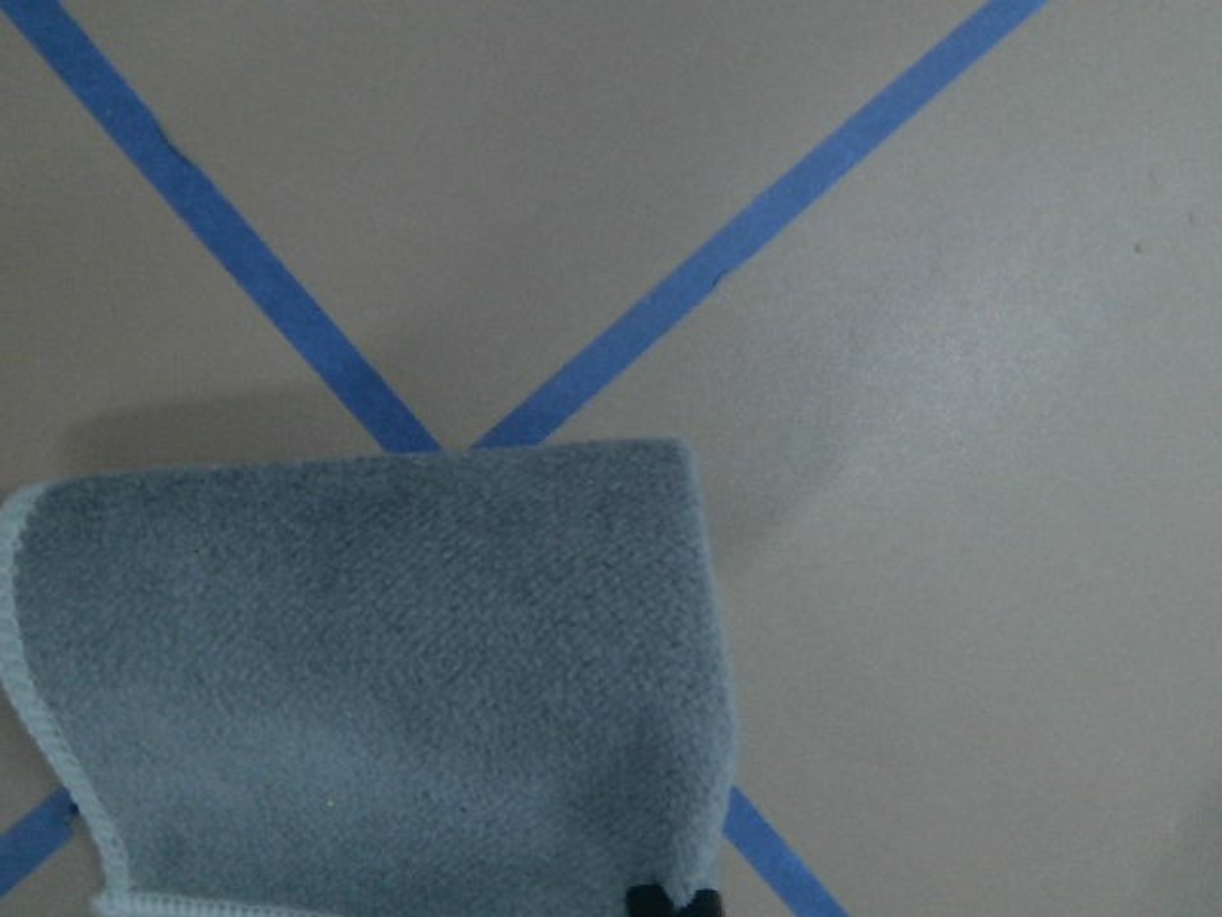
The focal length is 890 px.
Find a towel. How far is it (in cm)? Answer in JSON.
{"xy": [388, 686], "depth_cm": 16.8}
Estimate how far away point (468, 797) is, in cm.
17.3
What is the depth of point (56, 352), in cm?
18.7
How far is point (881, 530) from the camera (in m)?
0.228
